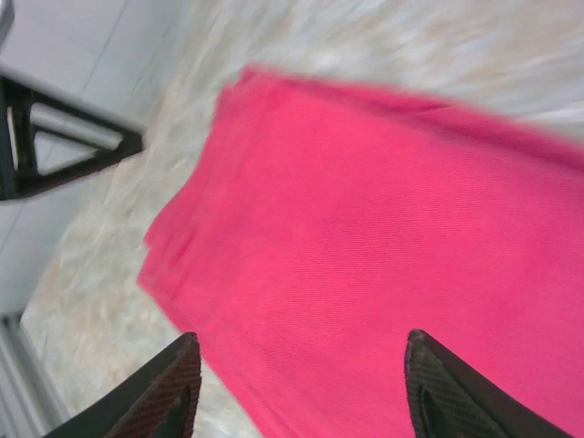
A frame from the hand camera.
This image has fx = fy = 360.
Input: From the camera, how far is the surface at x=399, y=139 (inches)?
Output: about 9.8 in
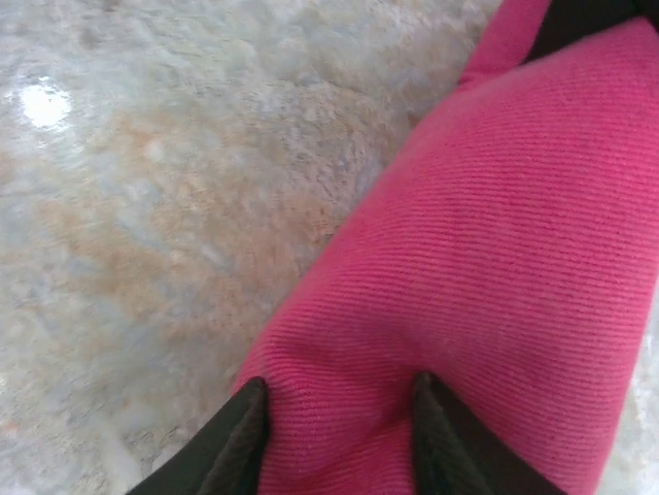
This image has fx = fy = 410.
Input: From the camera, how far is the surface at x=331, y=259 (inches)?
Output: about 4.0 in
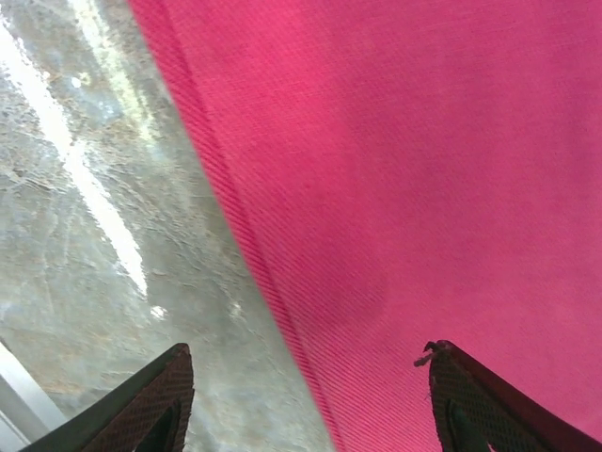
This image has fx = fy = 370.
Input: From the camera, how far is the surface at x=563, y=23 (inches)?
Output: about 4.0 in
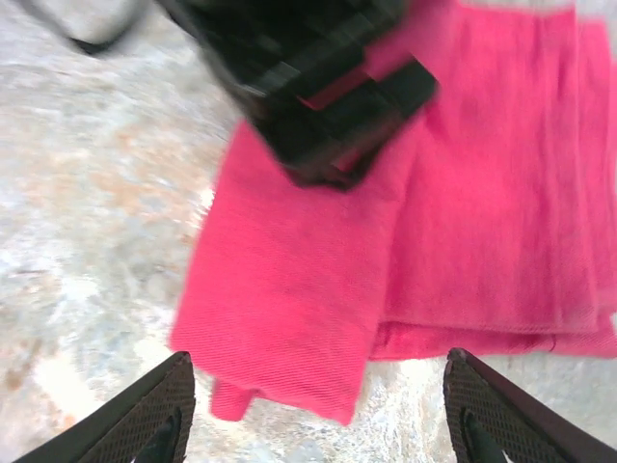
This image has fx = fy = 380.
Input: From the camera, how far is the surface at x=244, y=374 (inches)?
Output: about 6.9 in
